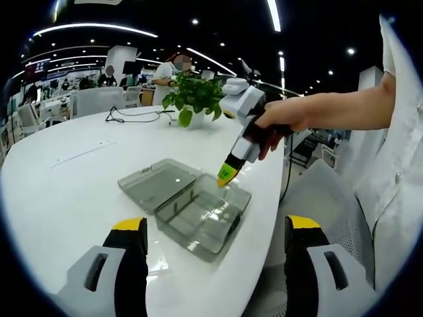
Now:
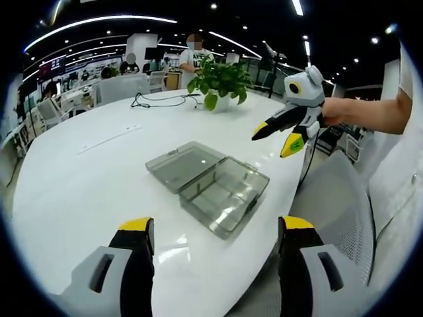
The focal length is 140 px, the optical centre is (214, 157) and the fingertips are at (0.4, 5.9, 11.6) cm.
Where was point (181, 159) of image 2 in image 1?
[155, 177]
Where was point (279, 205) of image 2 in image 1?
[264, 220]
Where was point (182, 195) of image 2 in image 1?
[159, 217]
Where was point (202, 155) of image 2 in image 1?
[177, 173]
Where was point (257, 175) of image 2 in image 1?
[237, 191]
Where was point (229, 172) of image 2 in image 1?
[207, 190]
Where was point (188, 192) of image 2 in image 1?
[165, 213]
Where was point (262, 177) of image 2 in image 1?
[243, 193]
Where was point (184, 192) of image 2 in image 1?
[161, 213]
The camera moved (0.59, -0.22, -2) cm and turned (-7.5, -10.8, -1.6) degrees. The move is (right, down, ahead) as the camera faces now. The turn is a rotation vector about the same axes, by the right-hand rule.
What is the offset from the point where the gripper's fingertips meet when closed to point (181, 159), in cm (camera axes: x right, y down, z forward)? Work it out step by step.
In image 1: (155, 177)
Lens distortion: small
With the camera's turn undone = (155, 177) rotated by (7.5, 10.8, 1.6) degrees = (184, 157)
Parallax in x = 184 - 181 = 3 px, too small to triangulate
Depth ≈ 33.7 cm
Right of the camera ≈ -8.2 cm
Down from the camera ≈ 0.5 cm
Offset = (right, down, depth) - fingertips = (-8.2, 0.5, 33.7) - (0.4, 5.9, 11.6) = (-8.6, -5.4, 22.1) cm
Between the fingers? no
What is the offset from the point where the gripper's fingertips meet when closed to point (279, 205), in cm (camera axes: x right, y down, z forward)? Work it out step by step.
In image 1: (264, 220)
Lens distortion: too large to triangulate
Depth ≈ 28.4 cm
Right of the camera ≈ 15.1 cm
Down from the camera ≈ 11.0 cm
Offset = (right, down, depth) - fingertips = (15.1, 11.0, 28.4) - (0.4, 5.9, 11.6) = (14.7, 5.1, 16.8) cm
Between the fingers? no
